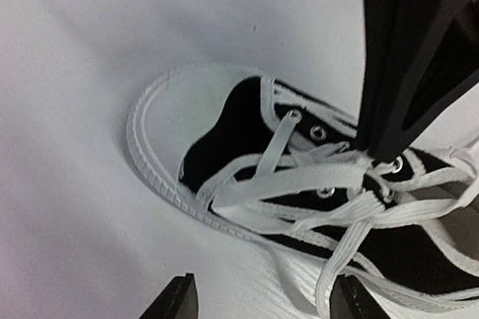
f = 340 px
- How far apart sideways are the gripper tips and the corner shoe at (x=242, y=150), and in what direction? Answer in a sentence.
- The horizontal offset in the image from the tool tip to the corner shoe at (x=242, y=150) is 1.3 centimetres left.
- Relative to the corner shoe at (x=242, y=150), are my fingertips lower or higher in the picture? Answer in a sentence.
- In the picture, the fingertips appear lower than the corner shoe at (x=242, y=150).
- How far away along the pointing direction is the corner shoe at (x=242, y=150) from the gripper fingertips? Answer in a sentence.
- Along where the gripper points, the separation between its tips and the corner shoe at (x=242, y=150) is 8.2 centimetres.
